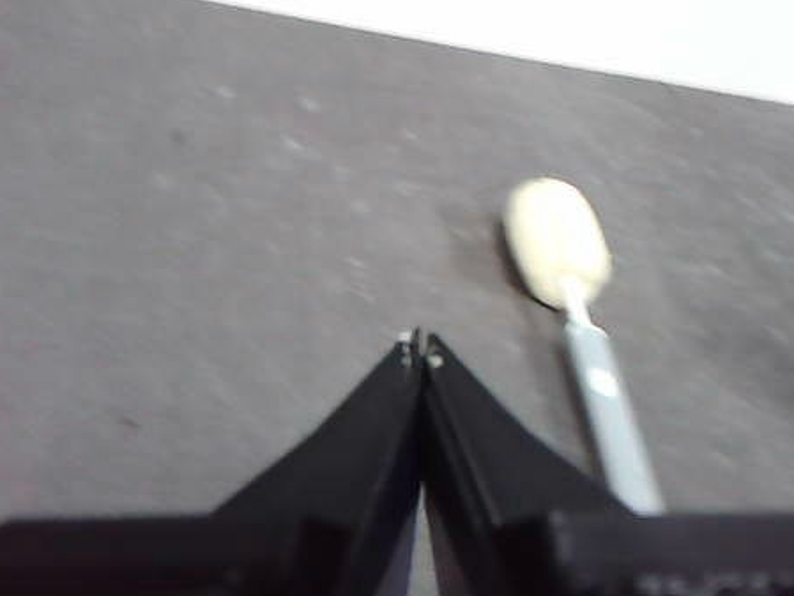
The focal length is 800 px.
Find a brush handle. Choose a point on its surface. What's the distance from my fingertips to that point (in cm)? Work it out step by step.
Where the fingertips would meet: pixel (426, 392), depth ≈ 12.3 cm
Brush handle: pixel (602, 384), depth ≈ 39.7 cm
Forward = object depth - fingertip depth = 39.7 - 12.3 = 27.4 cm
Right of the fingertips ≈ 8.9 cm
Down from the fingertips ≈ 6.2 cm
Distance = √(forward² + right² + down²) = √(27.4² + 8.9² + 6.2²) = 29.5 cm
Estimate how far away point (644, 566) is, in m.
0.053
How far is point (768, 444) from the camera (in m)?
0.424
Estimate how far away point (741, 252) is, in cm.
60.3
